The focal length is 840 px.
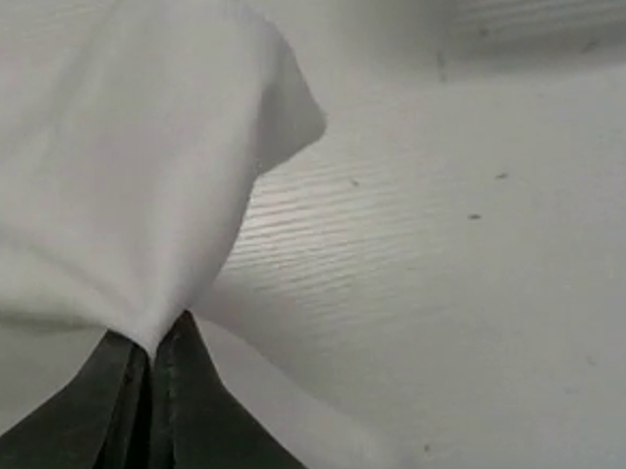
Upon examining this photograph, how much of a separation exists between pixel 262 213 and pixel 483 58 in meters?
0.119

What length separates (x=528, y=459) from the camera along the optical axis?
0.348 metres

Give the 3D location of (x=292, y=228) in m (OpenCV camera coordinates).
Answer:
(-0.010, -0.003, 0.364)

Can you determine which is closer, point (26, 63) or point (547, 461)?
point (547, 461)

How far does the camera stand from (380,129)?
0.374m

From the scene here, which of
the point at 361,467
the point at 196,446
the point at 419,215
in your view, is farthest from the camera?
the point at 419,215

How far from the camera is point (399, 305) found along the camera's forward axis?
359 millimetres

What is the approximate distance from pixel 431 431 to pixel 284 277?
8.7 centimetres

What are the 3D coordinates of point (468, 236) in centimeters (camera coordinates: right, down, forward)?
(6.4, 0.1, 36.6)

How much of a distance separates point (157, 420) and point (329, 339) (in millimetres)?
261

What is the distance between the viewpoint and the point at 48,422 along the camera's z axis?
9.0 cm

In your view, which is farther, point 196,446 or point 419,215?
point 419,215

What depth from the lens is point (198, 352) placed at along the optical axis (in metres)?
0.120

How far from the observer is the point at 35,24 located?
0.381 metres

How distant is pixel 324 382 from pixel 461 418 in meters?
0.057

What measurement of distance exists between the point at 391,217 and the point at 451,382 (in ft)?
0.238

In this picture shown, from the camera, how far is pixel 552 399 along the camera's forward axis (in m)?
0.353

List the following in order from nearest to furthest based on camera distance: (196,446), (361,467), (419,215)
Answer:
(196,446), (361,467), (419,215)

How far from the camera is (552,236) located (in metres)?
0.367

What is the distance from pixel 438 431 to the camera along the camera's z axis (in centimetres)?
34.8

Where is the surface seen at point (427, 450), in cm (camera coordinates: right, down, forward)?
(4.5, 8.7, 34.6)

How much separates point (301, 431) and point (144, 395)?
0.804ft

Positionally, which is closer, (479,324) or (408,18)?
(479,324)
